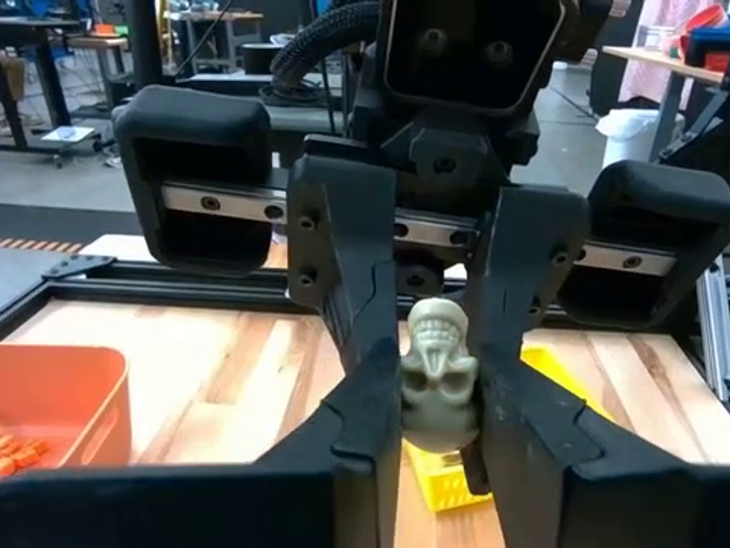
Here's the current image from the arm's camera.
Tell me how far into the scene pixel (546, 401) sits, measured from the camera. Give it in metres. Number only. 0.075
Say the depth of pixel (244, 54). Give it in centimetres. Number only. 114.7
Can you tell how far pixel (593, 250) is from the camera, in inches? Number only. 6.1
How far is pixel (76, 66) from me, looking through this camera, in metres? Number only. 4.406
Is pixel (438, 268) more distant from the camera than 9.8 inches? No.
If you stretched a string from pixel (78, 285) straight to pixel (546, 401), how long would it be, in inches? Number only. 24.9
